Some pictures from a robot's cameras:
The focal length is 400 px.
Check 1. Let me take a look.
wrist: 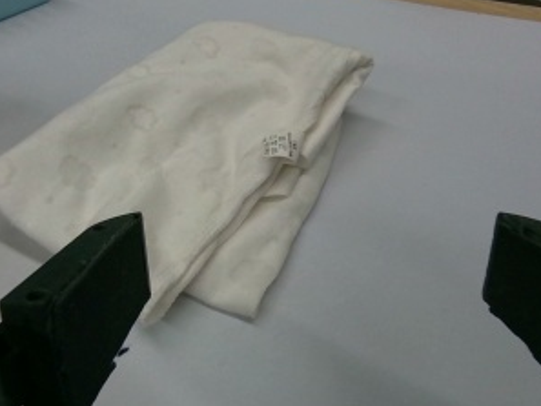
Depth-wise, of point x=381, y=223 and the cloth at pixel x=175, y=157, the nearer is point x=381, y=223.
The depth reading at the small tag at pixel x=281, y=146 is 20.2 centimeters.
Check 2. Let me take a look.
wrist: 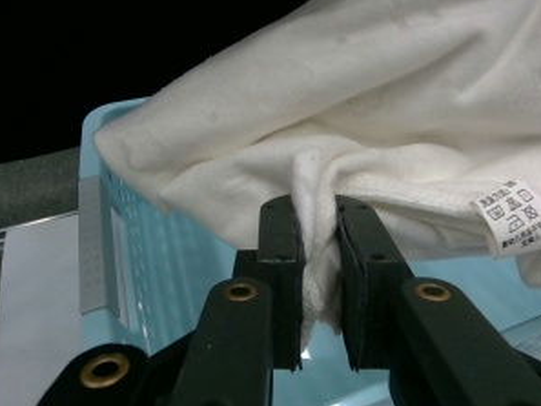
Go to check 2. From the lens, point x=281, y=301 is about 7.7 centimeters away.
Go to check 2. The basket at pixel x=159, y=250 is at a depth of 27.1 centimeters.
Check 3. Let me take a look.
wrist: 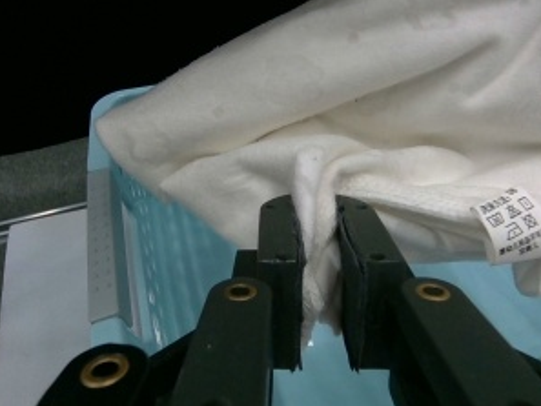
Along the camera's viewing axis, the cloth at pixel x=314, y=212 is 9.9 centimeters out.
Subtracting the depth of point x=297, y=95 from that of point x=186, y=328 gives 10.0 centimeters.
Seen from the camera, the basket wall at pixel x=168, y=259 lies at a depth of 25.0 centimeters.
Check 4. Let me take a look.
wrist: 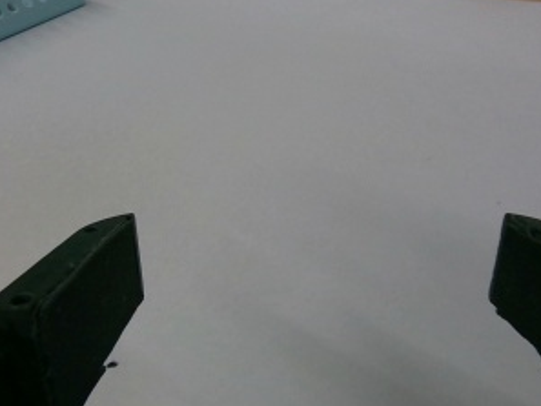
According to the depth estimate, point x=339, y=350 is 13.0 centimeters from the camera.
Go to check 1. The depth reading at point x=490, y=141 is 22.2 centimeters.
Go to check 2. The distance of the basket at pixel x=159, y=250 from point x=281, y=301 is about 20.9 centimeters.
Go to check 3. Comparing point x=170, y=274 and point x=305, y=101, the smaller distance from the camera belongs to point x=305, y=101.
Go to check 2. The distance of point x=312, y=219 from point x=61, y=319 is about 21.0 centimeters.
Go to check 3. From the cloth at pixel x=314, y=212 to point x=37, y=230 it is 23.9 centimeters.
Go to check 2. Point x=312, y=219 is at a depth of 9.5 centimeters.
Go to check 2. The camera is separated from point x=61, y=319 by 24.0 centimeters.
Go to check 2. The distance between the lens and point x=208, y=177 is 11.9 centimeters.
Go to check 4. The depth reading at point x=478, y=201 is 16.9 centimeters.
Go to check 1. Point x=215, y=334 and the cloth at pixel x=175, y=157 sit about 10.2 centimeters from each other.
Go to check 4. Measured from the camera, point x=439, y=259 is 15.1 centimeters away.
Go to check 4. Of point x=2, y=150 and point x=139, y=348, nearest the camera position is point x=139, y=348.
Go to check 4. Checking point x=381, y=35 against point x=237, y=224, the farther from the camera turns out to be point x=381, y=35.
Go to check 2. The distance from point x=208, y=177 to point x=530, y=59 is 9.9 centimeters.
